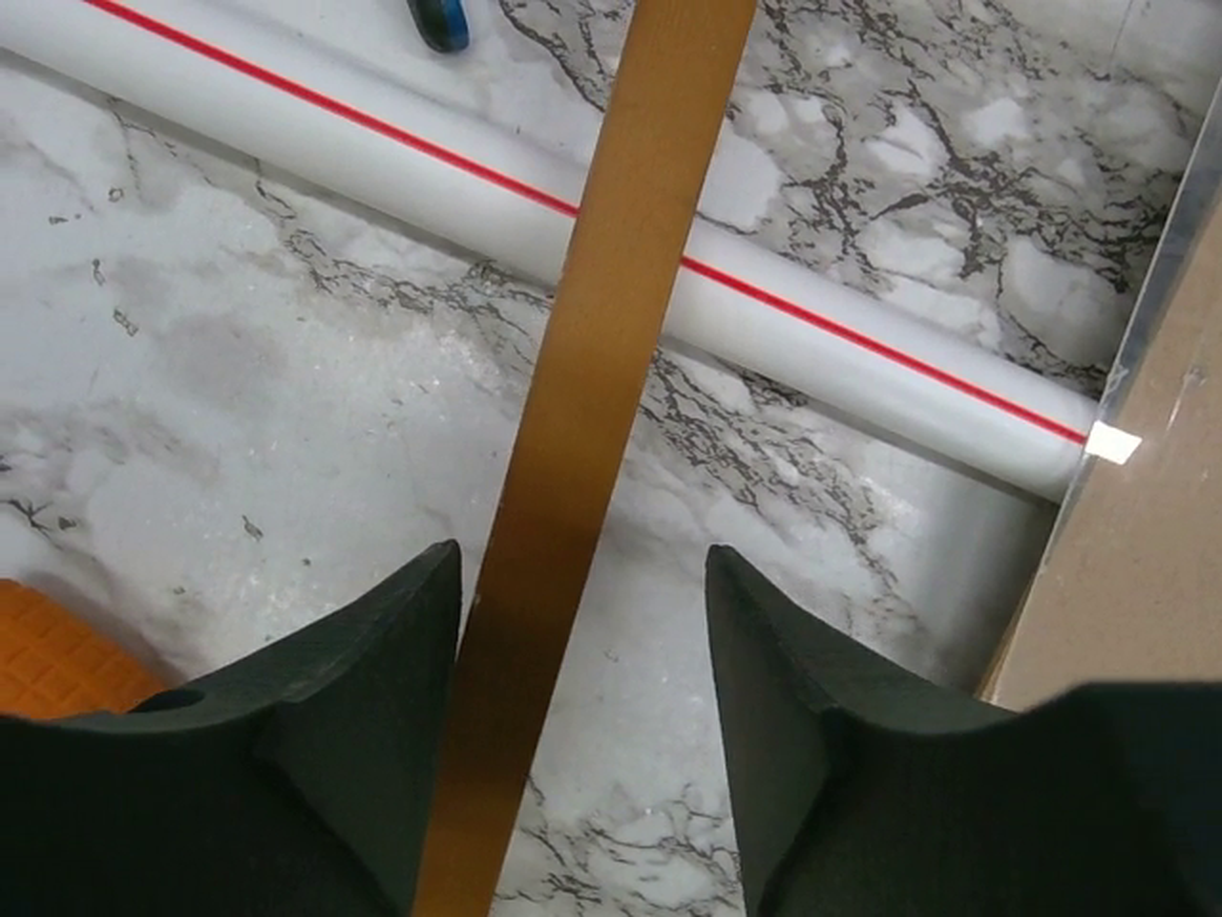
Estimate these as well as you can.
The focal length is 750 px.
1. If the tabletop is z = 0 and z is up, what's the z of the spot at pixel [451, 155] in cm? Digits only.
2.8
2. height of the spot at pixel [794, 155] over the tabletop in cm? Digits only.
0.0
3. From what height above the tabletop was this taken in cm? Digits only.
17.9
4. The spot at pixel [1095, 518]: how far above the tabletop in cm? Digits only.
2.8
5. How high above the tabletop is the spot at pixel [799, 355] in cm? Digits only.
2.4
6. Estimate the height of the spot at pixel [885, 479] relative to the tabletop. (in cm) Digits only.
0.0
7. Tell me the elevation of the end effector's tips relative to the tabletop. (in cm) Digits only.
3.2
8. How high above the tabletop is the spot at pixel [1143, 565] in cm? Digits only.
2.8
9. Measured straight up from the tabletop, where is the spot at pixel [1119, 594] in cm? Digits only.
2.7
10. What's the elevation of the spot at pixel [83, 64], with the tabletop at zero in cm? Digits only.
2.1
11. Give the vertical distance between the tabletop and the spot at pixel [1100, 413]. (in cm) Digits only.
3.0
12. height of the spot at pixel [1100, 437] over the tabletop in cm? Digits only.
2.9
